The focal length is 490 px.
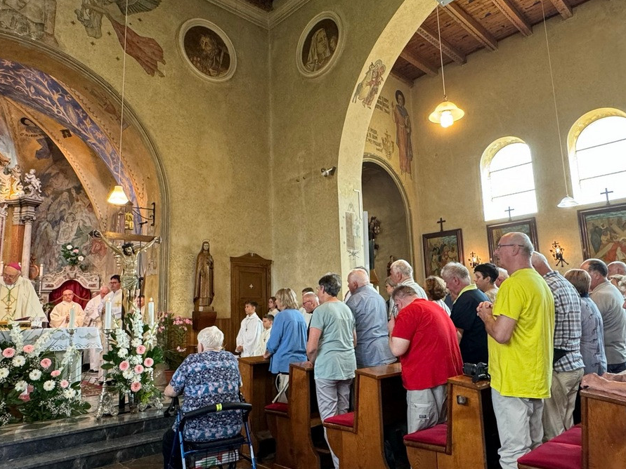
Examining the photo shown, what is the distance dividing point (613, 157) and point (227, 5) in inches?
346

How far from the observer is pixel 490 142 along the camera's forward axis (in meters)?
12.3

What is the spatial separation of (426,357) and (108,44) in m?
7.49

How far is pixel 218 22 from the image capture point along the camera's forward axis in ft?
31.8

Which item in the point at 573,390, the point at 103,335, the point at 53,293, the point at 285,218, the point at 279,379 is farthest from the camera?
the point at 53,293

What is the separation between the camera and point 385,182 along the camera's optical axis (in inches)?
544

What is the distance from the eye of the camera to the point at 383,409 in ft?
11.7

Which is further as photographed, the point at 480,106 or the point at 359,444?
the point at 480,106

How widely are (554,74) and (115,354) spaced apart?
1118 centimetres

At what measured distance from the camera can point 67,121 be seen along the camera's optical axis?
8.92m

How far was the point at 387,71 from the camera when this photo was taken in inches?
338

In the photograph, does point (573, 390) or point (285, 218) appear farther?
point (285, 218)

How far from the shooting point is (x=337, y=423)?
12.3 feet

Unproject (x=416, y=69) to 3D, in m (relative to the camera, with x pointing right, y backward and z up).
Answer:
(2.87, -13.70, 4.60)

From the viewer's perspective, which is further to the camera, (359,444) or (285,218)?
(285,218)

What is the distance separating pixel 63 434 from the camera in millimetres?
4713

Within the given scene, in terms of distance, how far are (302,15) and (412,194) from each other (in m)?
5.71

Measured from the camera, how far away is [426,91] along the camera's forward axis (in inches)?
548

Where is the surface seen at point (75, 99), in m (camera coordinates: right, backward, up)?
(-4.05, -8.32, 2.30)

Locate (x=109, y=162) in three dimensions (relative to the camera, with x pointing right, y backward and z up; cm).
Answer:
(-376, -899, 132)

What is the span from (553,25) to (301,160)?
7330 mm

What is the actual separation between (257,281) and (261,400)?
14.1 ft

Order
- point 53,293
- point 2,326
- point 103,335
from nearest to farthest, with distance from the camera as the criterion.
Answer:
point 2,326 < point 103,335 < point 53,293
